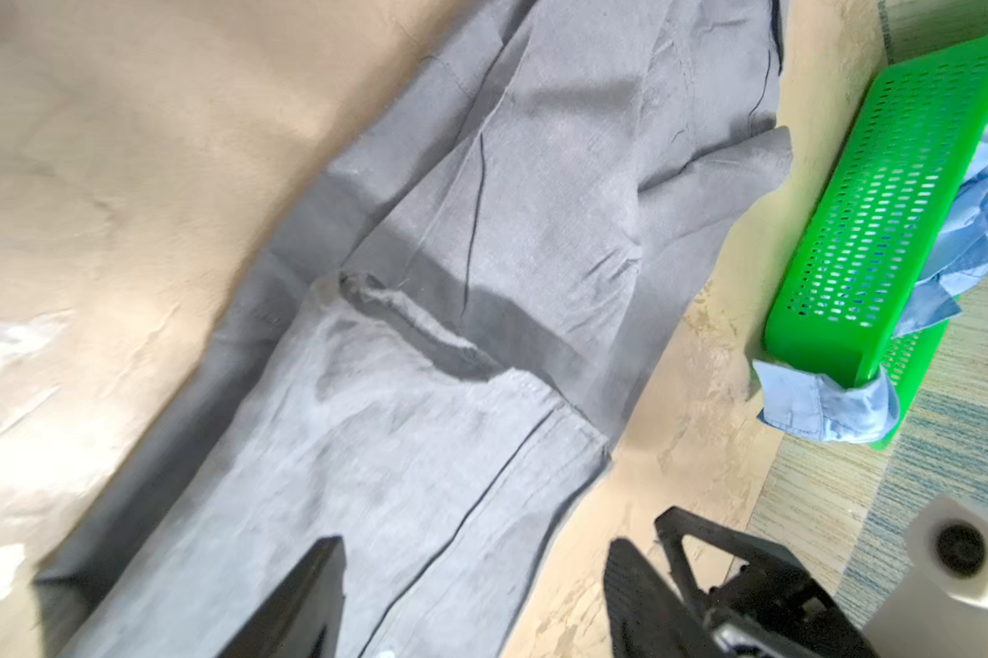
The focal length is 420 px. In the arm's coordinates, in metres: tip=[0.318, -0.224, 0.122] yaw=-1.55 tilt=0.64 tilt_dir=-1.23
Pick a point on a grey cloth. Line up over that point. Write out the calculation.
Grey cloth: at (524, 213)
Going straight down, the gripper lands at: (343, 418)
Gap right in the picture ≈ 0.088 m
Gap up in the picture ≈ 0.066 m
Picture right, in the arm's axes = (cos(yaw), sin(yaw)) = (cos(-1.55), sin(-1.55)) = (0.021, -1.000)
Picture up, in the arm's axes = (-sin(yaw), cos(yaw)) = (1.000, 0.021)
Move = gap right × picture right + gap up × picture up = 0.088 × (0.021, -1.000) + 0.066 × (1.000, 0.021) = (0.068, -0.087) m
Goal = tip + move = (0.318, -0.224) + (0.068, -0.087) = (0.386, -0.311) m
Distance to move = √(0.068² + (-0.087)²) = 0.110 m
Lined up before moving (within 0.02 m)? 0.110 ≥ 0.02, so no
